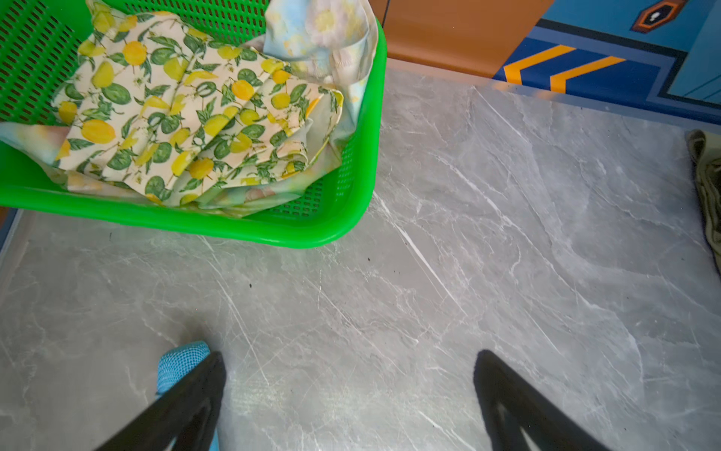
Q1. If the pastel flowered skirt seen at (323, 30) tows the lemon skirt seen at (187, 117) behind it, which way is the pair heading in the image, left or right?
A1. right

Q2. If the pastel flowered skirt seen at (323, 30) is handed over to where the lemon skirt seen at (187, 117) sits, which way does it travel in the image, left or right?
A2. left

